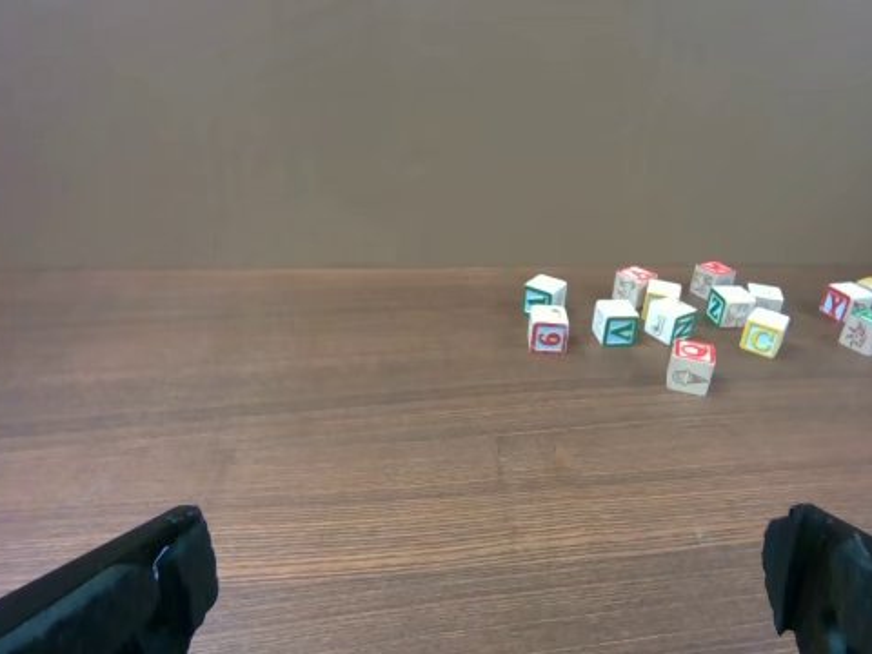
Along the tool's pointing axis, how far past the tip is the bee-marked cube near column 693, row 355?
a. 3039 mm
b. 675 mm
c. 318 mm
d. 1432 mm
c. 318 mm
How far forward of the tool tip is the red-faced cube near column 547, row 333, along the tool axis?
a. 109 mm
b. 660 mm
c. 198 mm
d. 362 mm
d. 362 mm
What's the approach distance from the fingertips to the blue-lettered cube near column 669, row 324?
a. 390 mm
b. 269 mm
a. 390 mm
